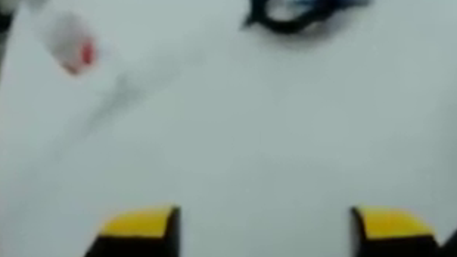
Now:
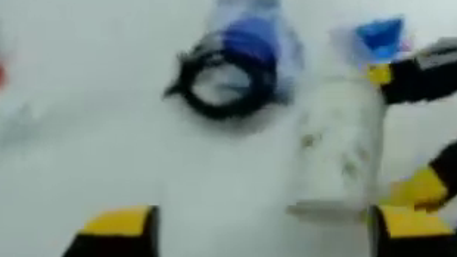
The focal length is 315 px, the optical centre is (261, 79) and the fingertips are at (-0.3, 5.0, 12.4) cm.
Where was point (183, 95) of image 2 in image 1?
[260, 22]
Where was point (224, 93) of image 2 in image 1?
[296, 9]
